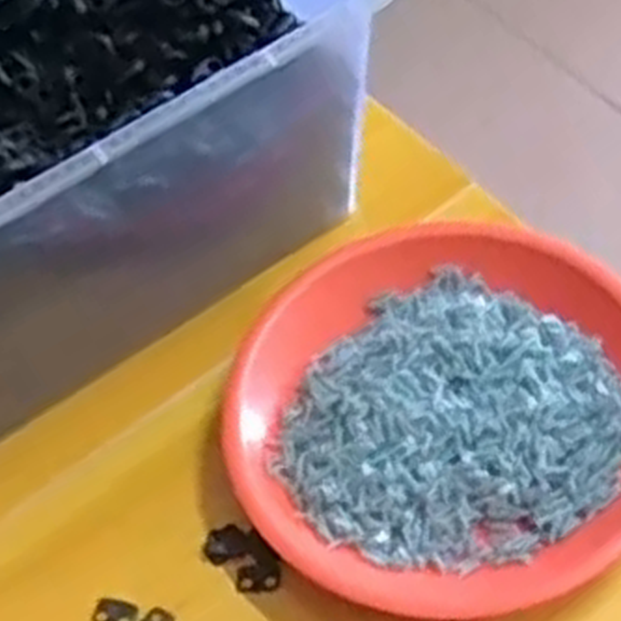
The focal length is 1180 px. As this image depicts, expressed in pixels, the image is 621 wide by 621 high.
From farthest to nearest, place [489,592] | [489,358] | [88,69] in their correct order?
1. [88,69]
2. [489,358]
3. [489,592]

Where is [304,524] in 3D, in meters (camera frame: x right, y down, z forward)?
(-0.002, 0.090, 0.489)

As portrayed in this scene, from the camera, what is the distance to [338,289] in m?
0.56

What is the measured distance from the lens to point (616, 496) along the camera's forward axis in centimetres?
47.8

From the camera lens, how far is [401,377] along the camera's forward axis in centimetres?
51.2

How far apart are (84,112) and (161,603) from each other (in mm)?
227

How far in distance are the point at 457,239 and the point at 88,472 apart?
199 mm

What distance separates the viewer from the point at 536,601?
0.45 meters

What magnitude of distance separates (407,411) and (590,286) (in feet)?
0.34

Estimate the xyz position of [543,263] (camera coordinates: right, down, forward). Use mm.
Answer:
(108, -22, 538)

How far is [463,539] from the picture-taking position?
48.5 centimetres

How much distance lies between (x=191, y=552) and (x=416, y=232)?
0.18 m

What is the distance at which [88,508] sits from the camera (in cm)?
52.9

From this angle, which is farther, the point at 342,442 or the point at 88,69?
the point at 88,69

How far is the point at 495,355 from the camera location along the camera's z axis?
0.52m

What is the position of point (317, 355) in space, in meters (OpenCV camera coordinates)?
(0.004, 0.021, 0.547)

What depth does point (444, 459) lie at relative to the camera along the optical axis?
49.6cm

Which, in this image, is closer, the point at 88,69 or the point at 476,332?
the point at 476,332

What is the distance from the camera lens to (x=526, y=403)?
505 mm

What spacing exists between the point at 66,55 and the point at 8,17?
0.03 meters

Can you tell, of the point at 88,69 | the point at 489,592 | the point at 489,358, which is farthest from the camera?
the point at 88,69

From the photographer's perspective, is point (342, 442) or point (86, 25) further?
point (86, 25)
